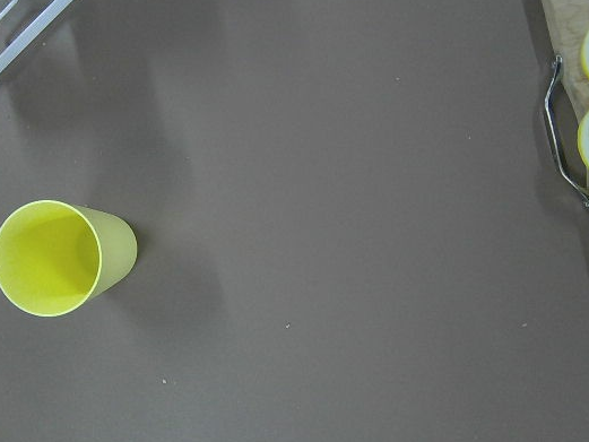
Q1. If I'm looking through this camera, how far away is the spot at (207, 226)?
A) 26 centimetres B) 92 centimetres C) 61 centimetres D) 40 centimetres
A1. D

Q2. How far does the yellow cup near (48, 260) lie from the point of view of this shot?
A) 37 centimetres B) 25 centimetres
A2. A

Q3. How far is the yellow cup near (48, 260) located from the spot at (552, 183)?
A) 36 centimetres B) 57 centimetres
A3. A

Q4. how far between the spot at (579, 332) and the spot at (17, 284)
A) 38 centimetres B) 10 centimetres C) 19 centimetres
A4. A

